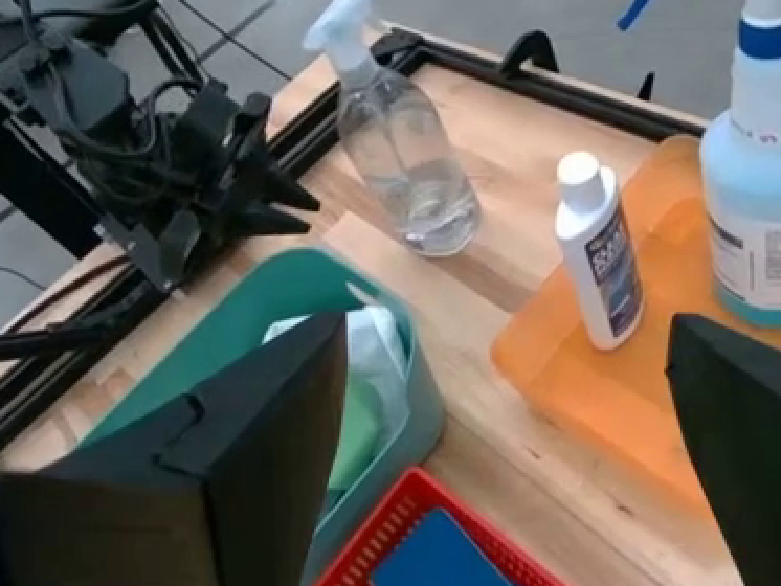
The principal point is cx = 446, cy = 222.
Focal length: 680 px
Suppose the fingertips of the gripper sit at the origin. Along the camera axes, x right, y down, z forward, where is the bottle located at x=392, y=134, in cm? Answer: (-5.1, -8.6, 41.3)
